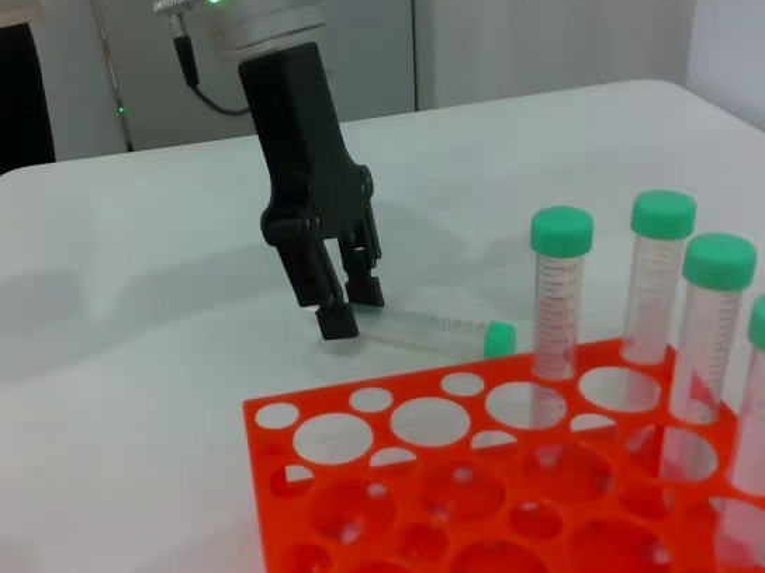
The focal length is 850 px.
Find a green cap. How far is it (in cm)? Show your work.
Pixel: (719, 261)
Opposite edges: (714, 290), (725, 235)
Span in pixels = √((725 - 714)² + (290 - 235)²) = 56 px
Real span ≈ 2.0 cm
Depth = focal length × real span / span in pixels = 850 × 2.0 / 56 = 30.4 cm
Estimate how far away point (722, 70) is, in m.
0.74
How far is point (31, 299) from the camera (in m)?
0.54
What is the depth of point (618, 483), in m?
0.30
